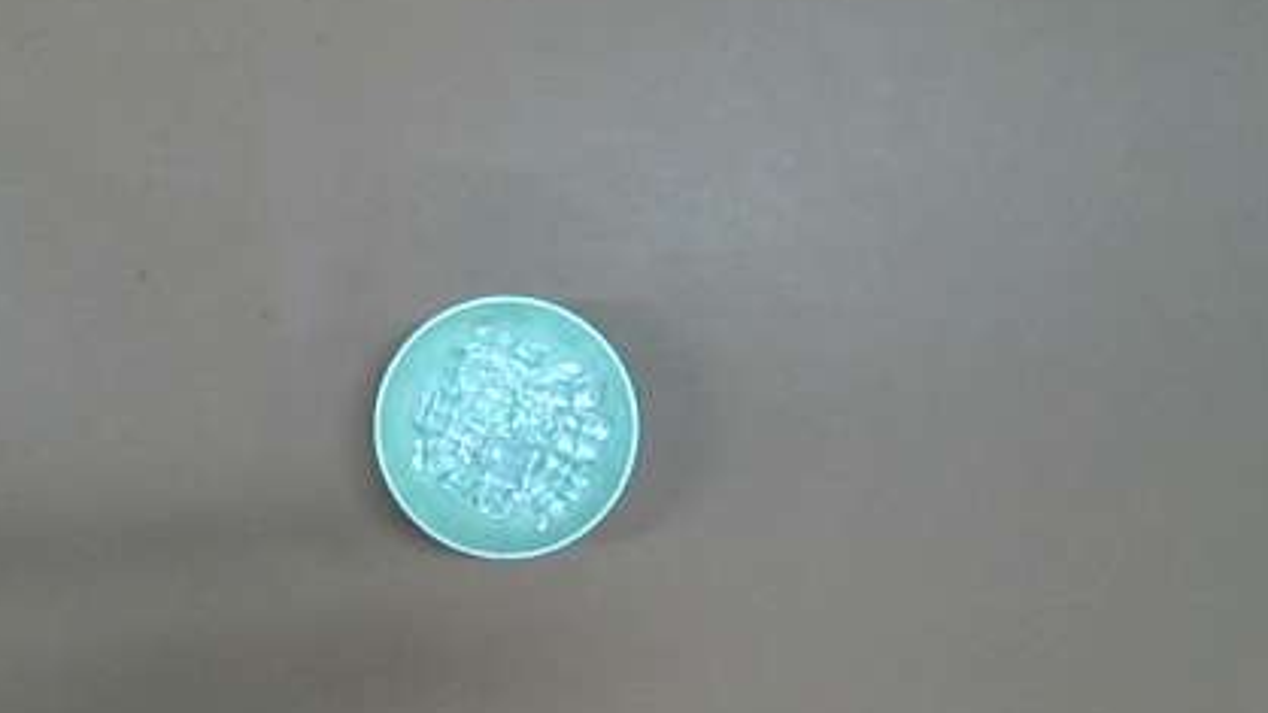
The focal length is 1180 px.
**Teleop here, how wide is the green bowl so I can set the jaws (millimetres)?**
Around 135 mm

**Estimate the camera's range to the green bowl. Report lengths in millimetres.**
Around 619 mm

